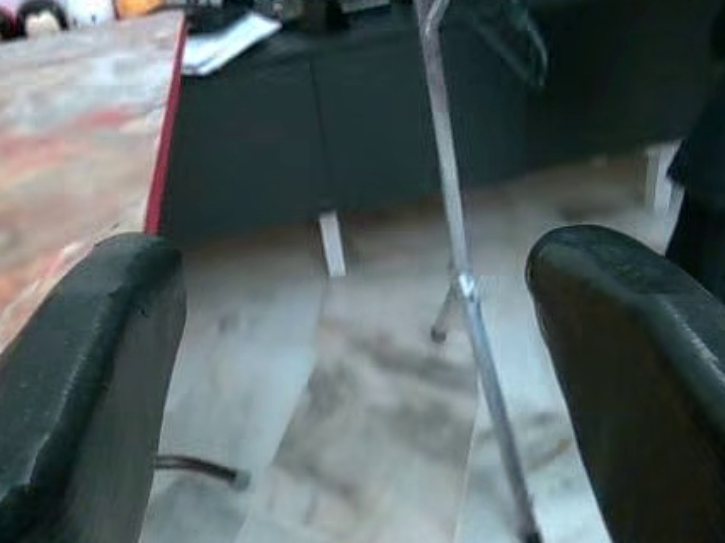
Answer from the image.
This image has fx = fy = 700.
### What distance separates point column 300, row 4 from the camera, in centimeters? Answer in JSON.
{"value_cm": 116.1}

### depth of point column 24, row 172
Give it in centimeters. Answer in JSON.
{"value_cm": 48.3}

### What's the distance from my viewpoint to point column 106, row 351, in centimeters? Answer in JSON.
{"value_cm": 6.7}

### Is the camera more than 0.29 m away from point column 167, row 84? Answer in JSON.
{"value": true}

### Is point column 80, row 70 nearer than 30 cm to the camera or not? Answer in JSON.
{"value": false}

